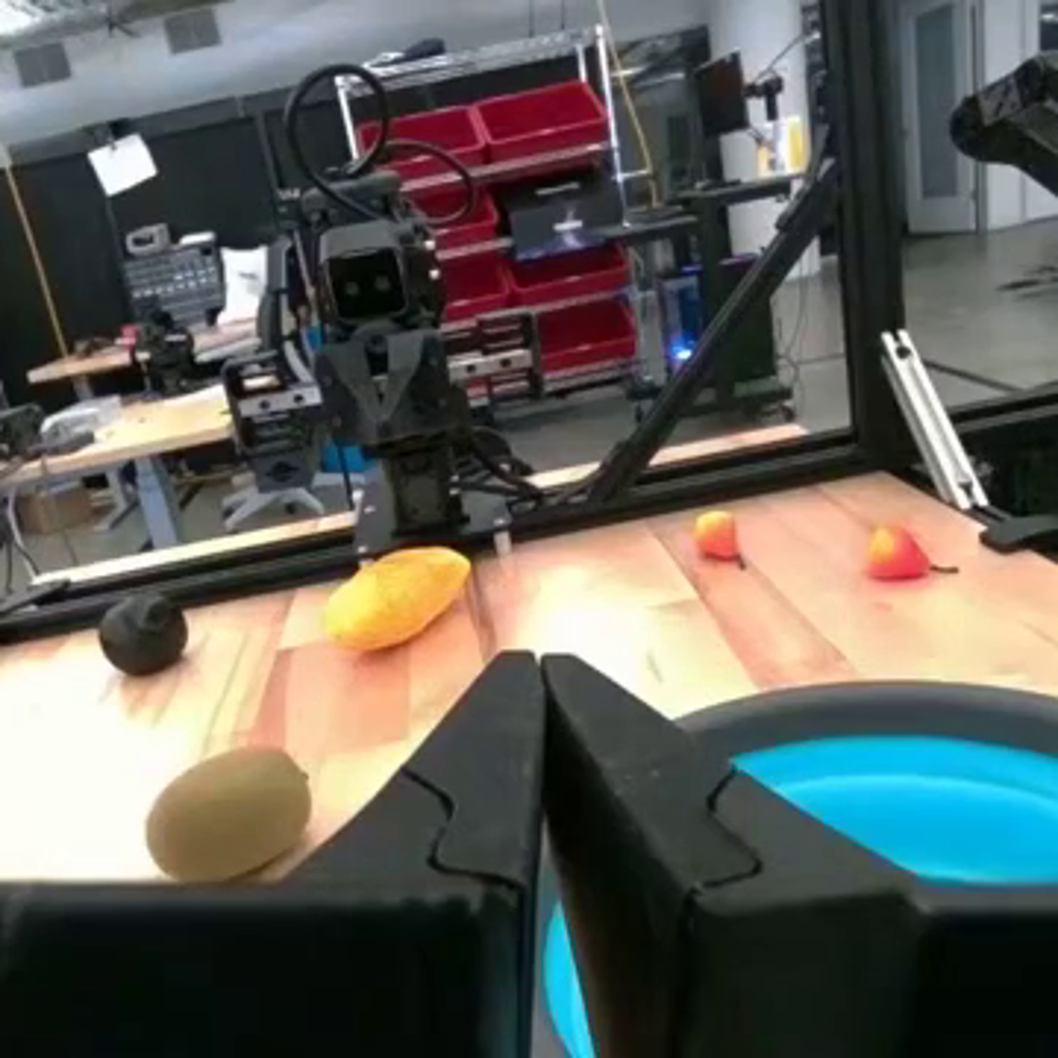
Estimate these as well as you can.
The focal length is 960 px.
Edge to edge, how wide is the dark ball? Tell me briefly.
The dark ball is approximately 5.6 centimetres in width.
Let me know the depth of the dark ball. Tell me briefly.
In this image, the depth of the dark ball is roughly 64.7 centimetres.
